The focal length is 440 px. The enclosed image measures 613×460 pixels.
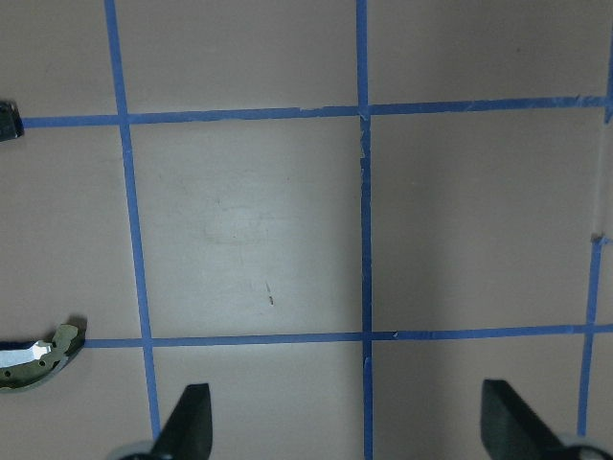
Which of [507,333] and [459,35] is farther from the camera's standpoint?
[507,333]

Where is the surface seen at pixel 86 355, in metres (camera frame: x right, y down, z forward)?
(-0.247, 0.137, 0.493)

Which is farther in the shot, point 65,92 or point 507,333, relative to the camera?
point 507,333

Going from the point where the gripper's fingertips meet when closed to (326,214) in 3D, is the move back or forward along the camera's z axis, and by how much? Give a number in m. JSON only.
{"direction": "forward", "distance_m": 0.300}

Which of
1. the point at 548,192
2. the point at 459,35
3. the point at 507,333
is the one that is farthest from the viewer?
the point at 507,333

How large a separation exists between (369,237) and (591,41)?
284mm

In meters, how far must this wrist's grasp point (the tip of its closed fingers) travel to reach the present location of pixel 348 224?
0.310

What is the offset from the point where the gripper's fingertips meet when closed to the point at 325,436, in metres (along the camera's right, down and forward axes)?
(0.006, 0.178, 0.350)

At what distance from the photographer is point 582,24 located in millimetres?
422

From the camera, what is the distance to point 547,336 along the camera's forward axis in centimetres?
48.5

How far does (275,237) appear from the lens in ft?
1.527

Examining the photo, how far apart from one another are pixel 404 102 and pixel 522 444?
1.220 feet

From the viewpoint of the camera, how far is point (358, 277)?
0.473m

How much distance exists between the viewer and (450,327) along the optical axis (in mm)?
483

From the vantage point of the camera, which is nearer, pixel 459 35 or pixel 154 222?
pixel 459 35

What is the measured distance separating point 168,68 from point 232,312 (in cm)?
25.8

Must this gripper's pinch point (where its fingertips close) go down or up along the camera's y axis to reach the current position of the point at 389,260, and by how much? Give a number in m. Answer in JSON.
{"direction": "up", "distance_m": 0.027}

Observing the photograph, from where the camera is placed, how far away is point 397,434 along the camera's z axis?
1.670ft

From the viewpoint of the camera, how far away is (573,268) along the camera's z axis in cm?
46.9

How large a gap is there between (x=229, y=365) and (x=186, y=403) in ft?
1.249

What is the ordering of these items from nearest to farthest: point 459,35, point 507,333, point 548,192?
point 459,35 < point 548,192 < point 507,333

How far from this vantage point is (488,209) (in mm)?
458

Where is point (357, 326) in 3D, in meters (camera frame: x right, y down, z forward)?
(0.053, 0.103, 0.484)

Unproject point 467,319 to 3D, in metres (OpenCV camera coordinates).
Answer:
(0.172, 0.095, 0.482)

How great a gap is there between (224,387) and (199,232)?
17.9cm

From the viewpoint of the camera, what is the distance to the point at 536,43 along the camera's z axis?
1.397ft

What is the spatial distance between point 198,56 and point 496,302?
398 millimetres
